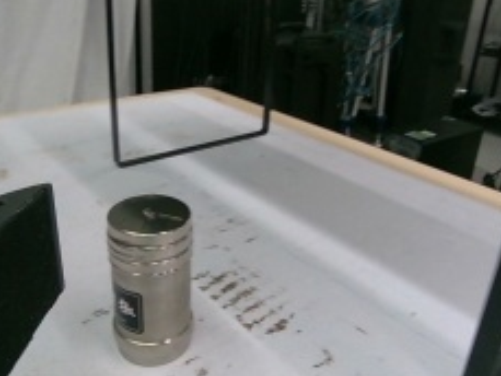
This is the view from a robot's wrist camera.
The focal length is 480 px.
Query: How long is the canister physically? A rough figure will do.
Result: 0.09 metres
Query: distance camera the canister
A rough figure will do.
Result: 0.22 metres
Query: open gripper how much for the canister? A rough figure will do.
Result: 0.04 metres
